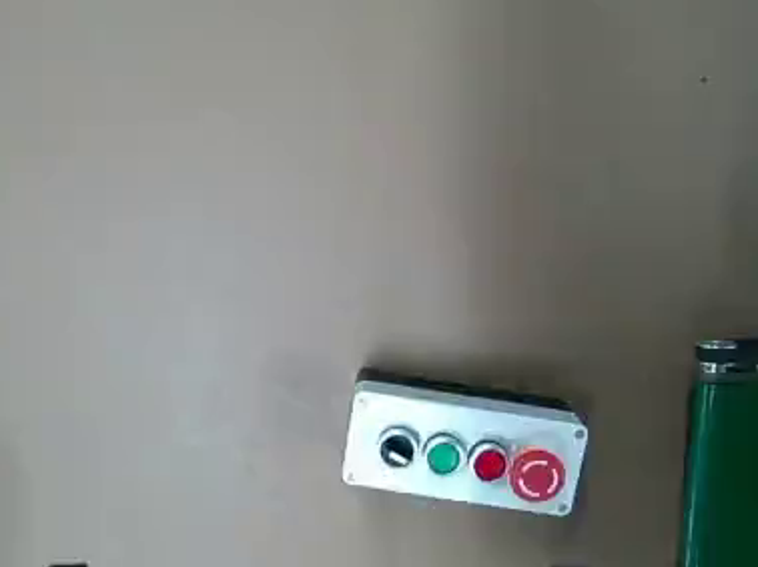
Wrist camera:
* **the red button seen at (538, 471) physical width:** 3.8 cm.
